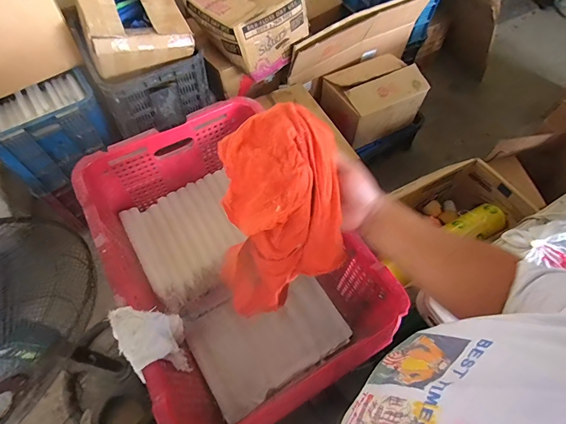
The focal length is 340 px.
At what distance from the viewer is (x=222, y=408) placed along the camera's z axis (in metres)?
0.67

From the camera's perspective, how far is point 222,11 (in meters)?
1.18

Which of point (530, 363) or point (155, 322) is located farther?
point (155, 322)

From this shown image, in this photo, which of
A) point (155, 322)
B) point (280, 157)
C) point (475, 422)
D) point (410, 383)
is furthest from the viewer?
point (155, 322)

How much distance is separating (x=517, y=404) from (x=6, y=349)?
794 millimetres

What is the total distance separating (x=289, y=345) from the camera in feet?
2.40

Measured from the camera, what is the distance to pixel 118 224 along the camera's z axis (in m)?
0.67

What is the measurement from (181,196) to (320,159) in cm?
49.1

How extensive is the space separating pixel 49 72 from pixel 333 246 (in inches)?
51.06

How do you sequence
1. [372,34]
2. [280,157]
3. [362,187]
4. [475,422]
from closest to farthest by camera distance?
[475,422] → [280,157] → [362,187] → [372,34]

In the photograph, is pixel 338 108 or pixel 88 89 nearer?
pixel 88 89

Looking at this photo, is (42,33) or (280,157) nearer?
(280,157)

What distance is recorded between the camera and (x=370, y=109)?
4.712 feet

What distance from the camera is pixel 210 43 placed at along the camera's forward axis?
1296mm

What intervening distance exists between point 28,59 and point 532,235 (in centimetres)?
149.5

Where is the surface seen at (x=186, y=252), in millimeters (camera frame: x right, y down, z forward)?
(-198, 83, 697)

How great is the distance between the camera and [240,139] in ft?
1.23

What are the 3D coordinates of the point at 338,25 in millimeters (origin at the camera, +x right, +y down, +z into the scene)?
(215, -718, 1323)

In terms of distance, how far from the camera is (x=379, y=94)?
139.4 centimetres

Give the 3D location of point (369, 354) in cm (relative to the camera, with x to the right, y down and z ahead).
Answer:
(11.3, 18.8, 45.2)

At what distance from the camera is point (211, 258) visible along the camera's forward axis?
70.6cm

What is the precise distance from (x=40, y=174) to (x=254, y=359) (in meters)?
1.03

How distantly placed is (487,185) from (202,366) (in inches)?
36.18
